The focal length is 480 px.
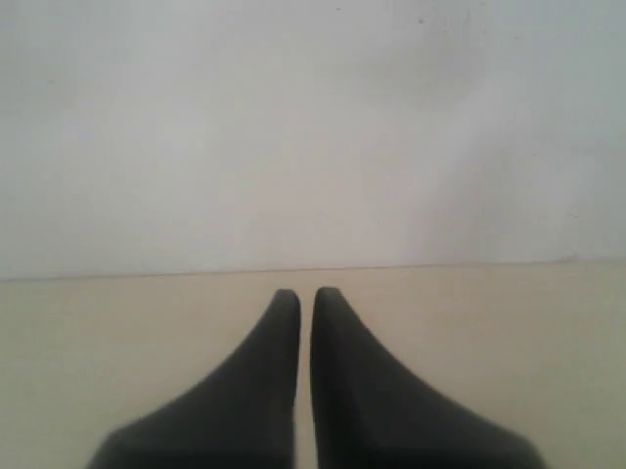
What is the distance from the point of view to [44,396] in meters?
0.449

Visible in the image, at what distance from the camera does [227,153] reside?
0.488m

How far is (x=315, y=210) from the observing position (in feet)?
1.750

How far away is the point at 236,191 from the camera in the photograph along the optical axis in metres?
0.514

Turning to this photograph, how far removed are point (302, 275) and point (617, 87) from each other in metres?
0.382

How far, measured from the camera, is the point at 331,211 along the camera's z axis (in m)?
0.535

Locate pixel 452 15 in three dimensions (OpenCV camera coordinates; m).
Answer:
(0.124, -0.173, 0.427)

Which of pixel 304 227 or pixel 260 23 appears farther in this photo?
pixel 304 227

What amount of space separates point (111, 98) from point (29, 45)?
78 millimetres

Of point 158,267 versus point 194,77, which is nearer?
point 194,77

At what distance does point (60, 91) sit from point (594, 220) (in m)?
0.581

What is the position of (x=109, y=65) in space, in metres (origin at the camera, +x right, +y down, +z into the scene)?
(-0.184, -0.133, 0.441)

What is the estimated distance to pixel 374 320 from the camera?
20.53 inches

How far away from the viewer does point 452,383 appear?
1.485ft

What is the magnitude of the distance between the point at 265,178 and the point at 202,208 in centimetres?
7.8

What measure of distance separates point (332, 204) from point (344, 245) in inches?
2.43

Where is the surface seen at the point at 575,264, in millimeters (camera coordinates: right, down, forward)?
(328, 65, 604)

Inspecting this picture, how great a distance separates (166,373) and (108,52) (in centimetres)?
30.5

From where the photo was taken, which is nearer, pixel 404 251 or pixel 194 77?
pixel 194 77

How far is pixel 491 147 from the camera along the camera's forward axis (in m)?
0.495

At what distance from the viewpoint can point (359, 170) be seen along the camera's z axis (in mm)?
506
